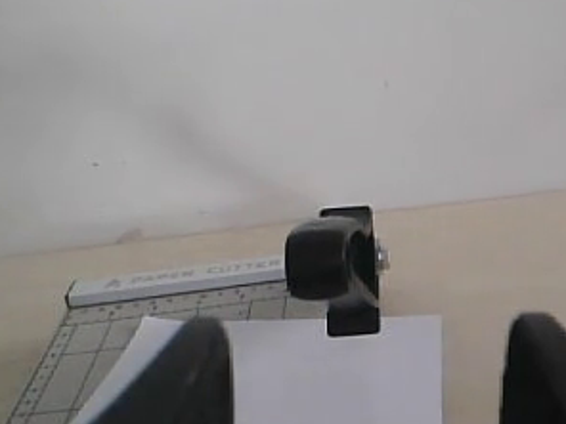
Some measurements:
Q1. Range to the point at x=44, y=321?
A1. roughly 660 mm

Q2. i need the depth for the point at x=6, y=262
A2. roughly 758 mm

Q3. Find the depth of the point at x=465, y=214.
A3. roughly 696 mm

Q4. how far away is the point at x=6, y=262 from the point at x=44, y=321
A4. roughly 117 mm

